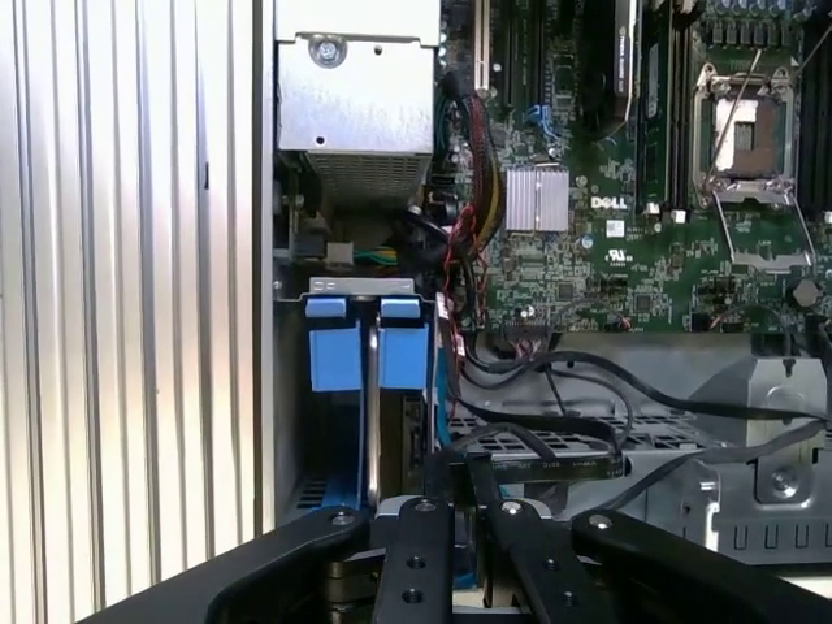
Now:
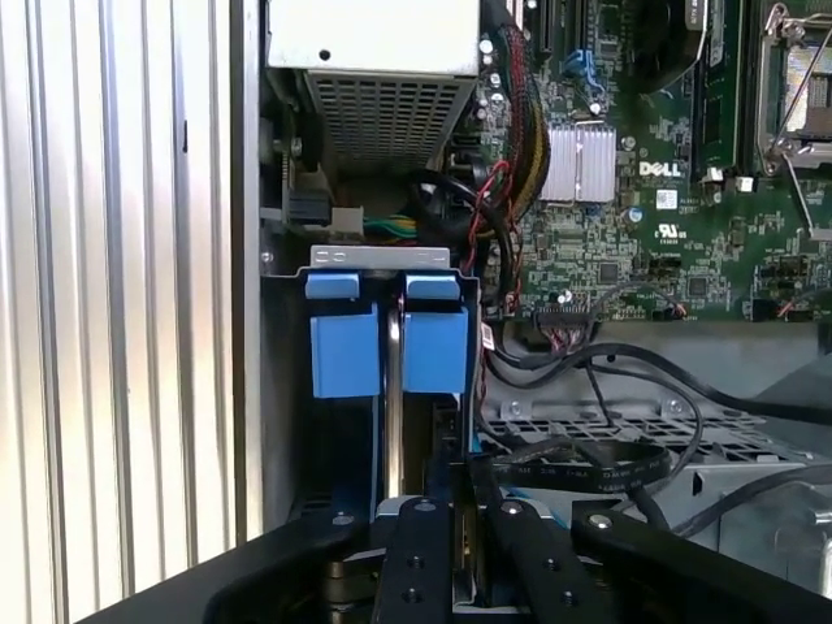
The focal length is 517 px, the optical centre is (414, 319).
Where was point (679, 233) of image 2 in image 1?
[626, 257]
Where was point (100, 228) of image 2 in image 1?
[135, 253]
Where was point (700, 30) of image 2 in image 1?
[626, 96]
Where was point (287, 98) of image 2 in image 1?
[292, 163]
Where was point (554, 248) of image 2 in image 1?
[518, 271]
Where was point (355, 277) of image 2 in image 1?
[343, 301]
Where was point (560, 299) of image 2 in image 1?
[524, 314]
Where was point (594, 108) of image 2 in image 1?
[552, 152]
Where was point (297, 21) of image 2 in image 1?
[300, 116]
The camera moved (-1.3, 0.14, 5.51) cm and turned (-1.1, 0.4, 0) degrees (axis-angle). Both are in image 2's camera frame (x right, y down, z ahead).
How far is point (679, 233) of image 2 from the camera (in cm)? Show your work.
Same point in image 1: (626, 257)
Lens distortion: small
With the camera's turn undone = (626, 257) rotated by (1.1, -0.4, 0) degrees = (622, 247)
Shift in x = 622 − 679 = -57 px
Pixels from centre = 622 − 414 = 208 px
Depth = (focal length × move right − pixels from centre × move ahead) ÷ shift = (517 × (-1.3) − 208 × 5.51) ÷ (-57) = (-672.1 − 1146.08) ÷ (-57) = -1818.18 ÷ (-57) = 31.9 cm
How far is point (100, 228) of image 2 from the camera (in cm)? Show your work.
Same point in image 1: (135, 253)
Lens distortion: small
With the camera's turn undone = (135, 253) rotated by (1.1, -0.4, 0) degrees = (130, 243)
Shift in x = 130 − 100 = 30 px
Pixels from centre = 130 − 414 = -284 px
Depth = (focal length × move right − pixels from centre × move ahead) ÷ shift = (517 × (-1.3) − (-284) × 5.51) ÷ 30 = (-672.1 − (-1564.84)) ÷ 30 = 892.74 ÷ 30 = 29.8 cm
